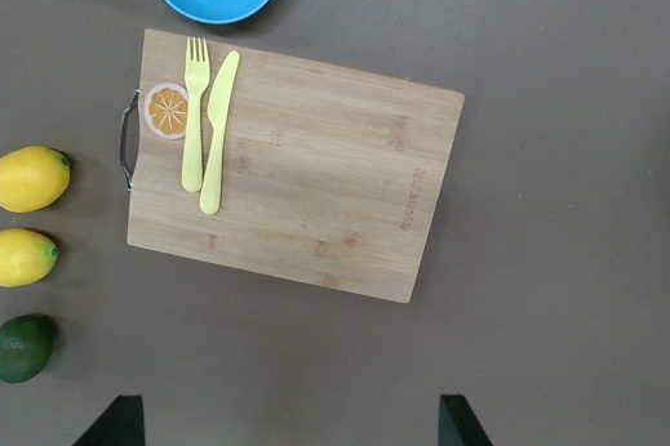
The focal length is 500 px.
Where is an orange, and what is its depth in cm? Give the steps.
Pixel: (163, 108)
Edge pixels: (165, 83), (165, 138)
Apparent size = 138 − 83 = 55 px
Physical size ≈ 5.7 cm
Depth = focal length × physical size / apparent size = 500 × 5.7 / 55 = 51.8 cm
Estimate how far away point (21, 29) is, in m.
0.52
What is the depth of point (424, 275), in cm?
56.8
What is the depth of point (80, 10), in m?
0.51
